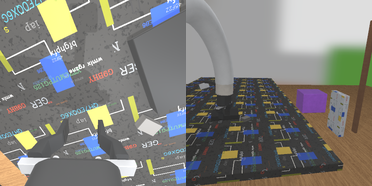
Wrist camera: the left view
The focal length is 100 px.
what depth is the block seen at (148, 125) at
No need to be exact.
The depth is 19 centimeters.
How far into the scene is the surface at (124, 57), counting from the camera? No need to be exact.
Around 16 centimeters.
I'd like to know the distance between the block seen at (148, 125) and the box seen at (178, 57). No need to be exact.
It's about 12 centimeters.
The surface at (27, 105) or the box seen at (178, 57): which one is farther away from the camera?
The surface at (27, 105) sits farther back.
